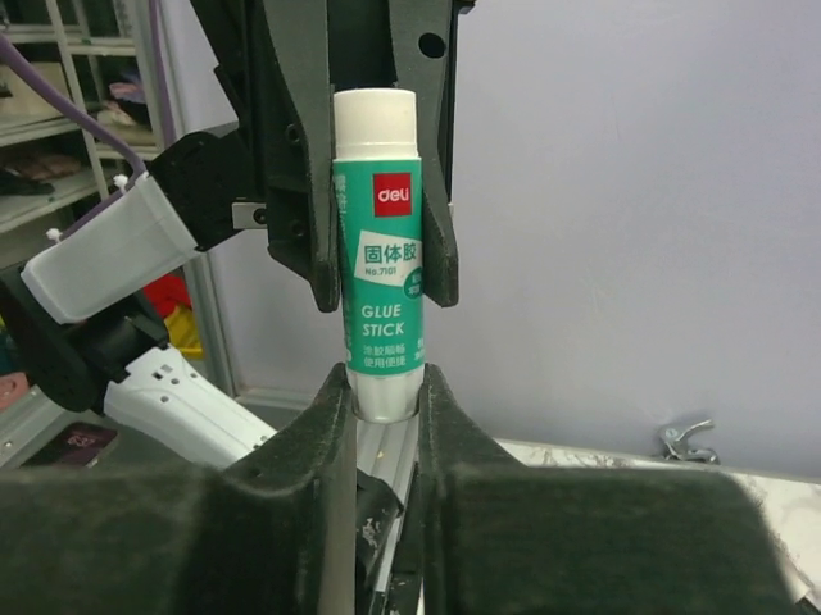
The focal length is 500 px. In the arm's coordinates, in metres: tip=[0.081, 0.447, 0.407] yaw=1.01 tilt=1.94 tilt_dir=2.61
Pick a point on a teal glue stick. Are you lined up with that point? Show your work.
Teal glue stick: at (377, 165)
Where the gripper would land if lowered straight down: (394, 377)
Error right in the picture: about -0.004 m
Error up in the picture: about -0.018 m, ignoring height (the point only appears above the landing spot because of the viewpoint)
Picture right, in the arm's axes = (cos(yaw), sin(yaw)) = (cos(1.01), sin(1.01)) = (0.532, 0.847)
Picture up, in the arm's axes = (-sin(yaw), cos(yaw)) = (-0.847, 0.532)
Move = error right * picture right + error up * picture up = -0.004 * (0.532, 0.847) + (-0.018) * (-0.847, 0.532) = (0.013, -0.013) m
Target = tip + move = (0.081, 0.447) + (0.013, -0.013) = (0.094, 0.434) m
Length of the move = sqrt(0.013^2 + (-0.013)^2) = 0.018 m
Lined up (within 0.02 m)? 0.018 < 0.02, so yes
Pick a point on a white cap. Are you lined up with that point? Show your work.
White cap: at (375, 118)
Where the gripper would land if lowered straight down: (394, 377)
Error right in the picture: about -0.005 m
Error up in the picture: about -0.014 m, ignoring height (the point only appears above the landing spot because of the viewpoint)
Picture right, in the arm's axes = (cos(yaw), sin(yaw)) = (cos(1.01), sin(1.01)) = (0.532, 0.847)
Picture up, in the arm's axes = (-sin(yaw), cos(yaw)) = (-0.847, 0.532)
Move = error right * picture right + error up * picture up = -0.005 * (0.532, 0.847) + (-0.014) * (-0.847, 0.532) = (0.009, -0.012) m
Target = tip + move = (0.081, 0.447) + (0.009, -0.012) = (0.090, 0.435) m
Length of the move = sqrt(0.009^2 + (-0.012)^2) = 0.015 m
Lined up (within 0.02 m)? 0.015 < 0.02, so yes
